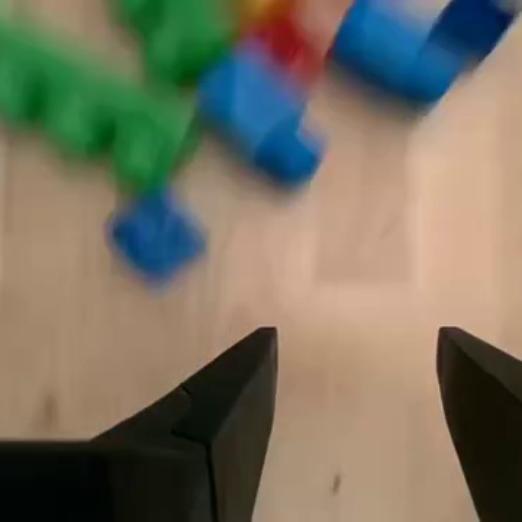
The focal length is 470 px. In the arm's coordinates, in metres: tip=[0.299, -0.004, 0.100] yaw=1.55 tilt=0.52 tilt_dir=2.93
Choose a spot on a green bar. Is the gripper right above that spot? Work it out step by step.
Green bar: pixel (50, 94)
Where the gripper would land: (309, 337)
Offset right in the picture ≈ -0.113 m
Offset up in the picture ≈ 0.102 m
Picture right, in the arm's axes = (cos(yaw), sin(yaw)) = (cos(1.55), sin(1.55)) = (0.021, 1.000)
Picture up, in the arm's axes = (-sin(yaw), cos(yaw)) = (-1.000, 0.021)
Move = offset right * picture right + offset up * picture up = -0.113 * (0.021, 1.000) + 0.102 * (-1.000, 0.021) = (-0.104, -0.111) m
Goal = tip + move = (0.299, -0.004) + (-0.104, -0.111) = (0.195, -0.115) m
Distance to move = sqrt((-0.104)^2 + (-0.111)^2) = 0.152 m
Lined up (within 0.02 m)? 0.152 >= 0.02, so no
